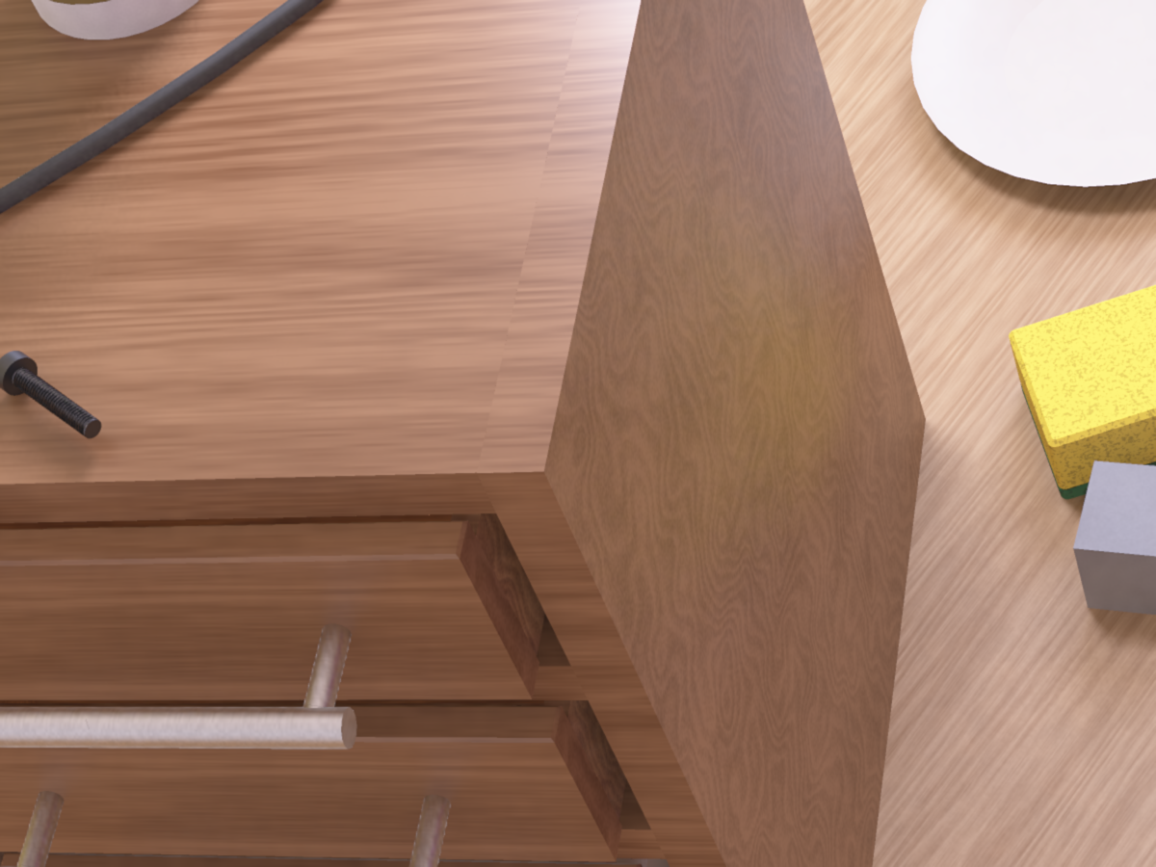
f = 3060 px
Distance from camera: which is greater, the spot at pixel 1130,338 or the spot at pixel 561,818?

the spot at pixel 1130,338

Distance from camera: which is greater, the bolt at 43,393 or the spot at pixel 1049,646?

the spot at pixel 1049,646

Distance from camera: which is greater, the spot at pixel 445,132 or the spot at pixel 1033,160?

the spot at pixel 1033,160

Distance from camera: which is greater, the spot at pixel 661,34 or the spot at pixel 1120,557?

the spot at pixel 1120,557

